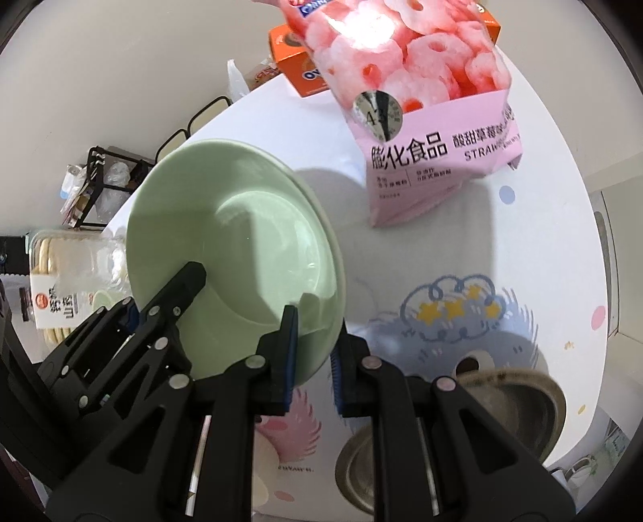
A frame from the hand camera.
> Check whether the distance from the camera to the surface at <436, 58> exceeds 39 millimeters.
yes
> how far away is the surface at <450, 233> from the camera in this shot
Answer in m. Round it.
about 0.15 meters
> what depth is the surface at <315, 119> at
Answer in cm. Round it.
about 18 centimeters
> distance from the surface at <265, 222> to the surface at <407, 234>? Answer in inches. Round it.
about 4 inches
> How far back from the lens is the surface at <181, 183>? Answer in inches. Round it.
about 4 inches
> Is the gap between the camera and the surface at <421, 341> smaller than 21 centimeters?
yes
